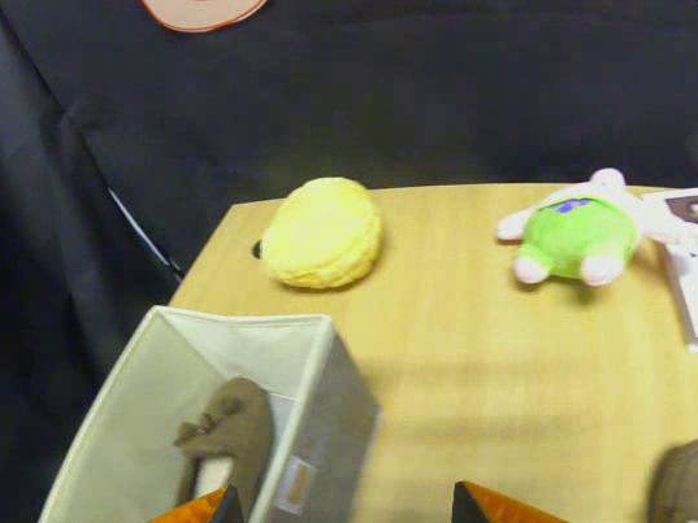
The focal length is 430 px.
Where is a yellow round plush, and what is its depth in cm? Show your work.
Position in the image: (323, 238)
Opposite edges: (264, 233), (380, 233)
Size in pixels = 380 − 264 = 116 px
Actual size ≈ 14.1 cm
Distance from the camera = focal length × actual size / size in pixels = 430 × 14.1 / 116 = 52.3 cm
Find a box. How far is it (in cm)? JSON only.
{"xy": [190, 351], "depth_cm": 38.7}
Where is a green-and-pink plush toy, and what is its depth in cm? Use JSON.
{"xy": [582, 227], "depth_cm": 37.3}
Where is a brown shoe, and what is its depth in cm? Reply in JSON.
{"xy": [686, 487], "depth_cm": 22.9}
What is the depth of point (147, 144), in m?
0.780
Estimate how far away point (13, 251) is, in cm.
65.8
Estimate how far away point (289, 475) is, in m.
0.239
